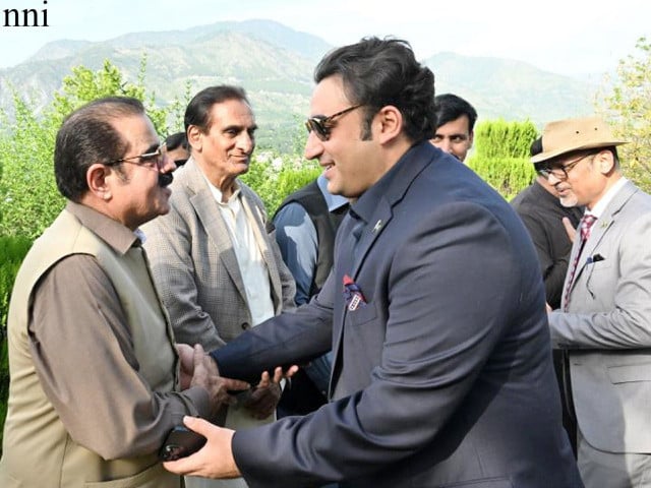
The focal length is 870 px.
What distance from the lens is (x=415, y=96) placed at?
237 centimetres

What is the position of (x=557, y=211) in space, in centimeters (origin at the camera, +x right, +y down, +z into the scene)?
(143, -20, 533)

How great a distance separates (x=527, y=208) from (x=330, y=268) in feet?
4.95

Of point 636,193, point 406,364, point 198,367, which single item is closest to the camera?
point 406,364

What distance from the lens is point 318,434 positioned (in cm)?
216

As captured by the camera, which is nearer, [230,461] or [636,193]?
[230,461]

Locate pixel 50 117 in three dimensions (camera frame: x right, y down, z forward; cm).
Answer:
(-299, -138, 944)

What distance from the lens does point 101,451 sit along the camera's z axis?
7.81ft

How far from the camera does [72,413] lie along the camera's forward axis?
2.37 metres

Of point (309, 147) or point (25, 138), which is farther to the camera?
point (25, 138)

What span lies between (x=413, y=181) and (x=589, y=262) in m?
1.93

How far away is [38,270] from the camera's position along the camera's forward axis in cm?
240

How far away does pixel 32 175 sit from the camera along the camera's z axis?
8734 mm

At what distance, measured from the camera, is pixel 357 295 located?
2.28 m

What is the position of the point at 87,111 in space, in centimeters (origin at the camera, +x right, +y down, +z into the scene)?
(-72, -40, 263)

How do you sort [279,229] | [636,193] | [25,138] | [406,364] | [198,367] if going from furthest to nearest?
[25,138] → [279,229] → [636,193] → [198,367] → [406,364]

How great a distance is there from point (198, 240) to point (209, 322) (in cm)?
39

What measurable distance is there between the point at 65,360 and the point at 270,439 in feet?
1.97

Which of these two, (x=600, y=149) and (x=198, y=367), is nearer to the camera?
(x=198, y=367)

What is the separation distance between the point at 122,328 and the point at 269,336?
88cm

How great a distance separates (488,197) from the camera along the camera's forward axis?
2.18m

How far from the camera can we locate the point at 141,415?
95.9 inches

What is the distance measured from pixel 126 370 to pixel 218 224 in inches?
65.4
